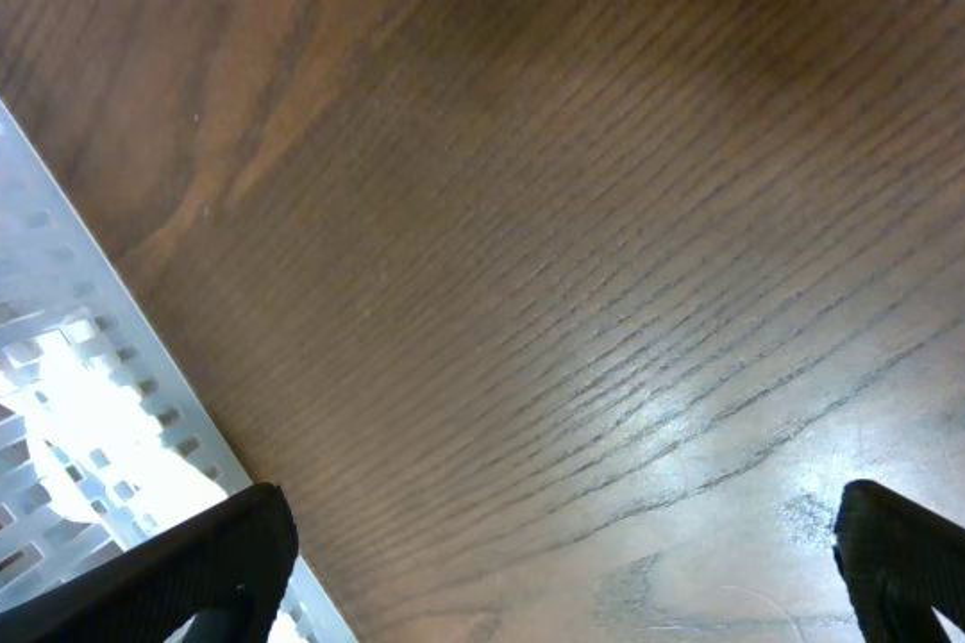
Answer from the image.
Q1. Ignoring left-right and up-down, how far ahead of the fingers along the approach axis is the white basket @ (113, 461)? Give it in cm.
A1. 8.8 cm

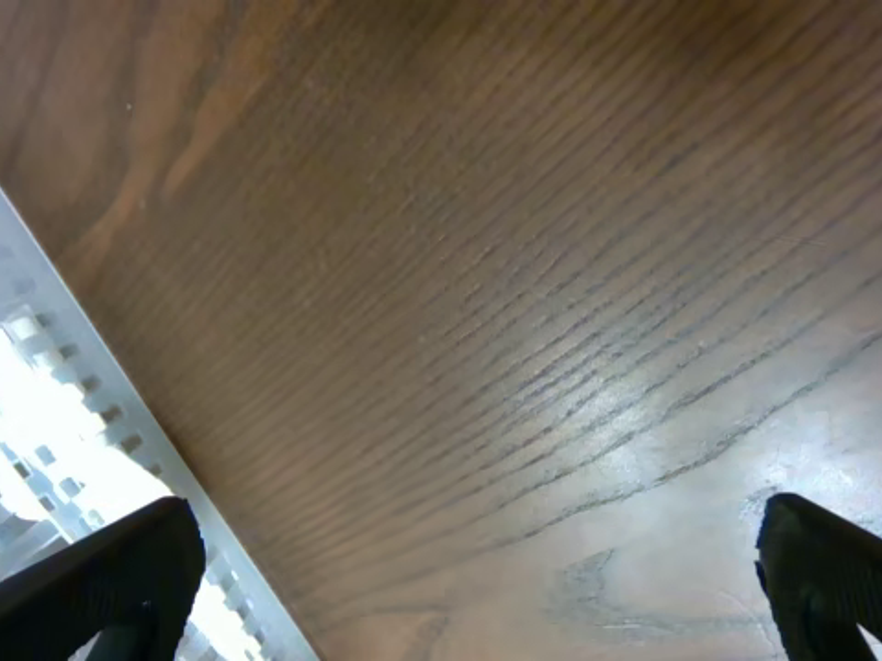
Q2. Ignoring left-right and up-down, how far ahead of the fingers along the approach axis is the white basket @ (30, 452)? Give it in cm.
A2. 8.9 cm

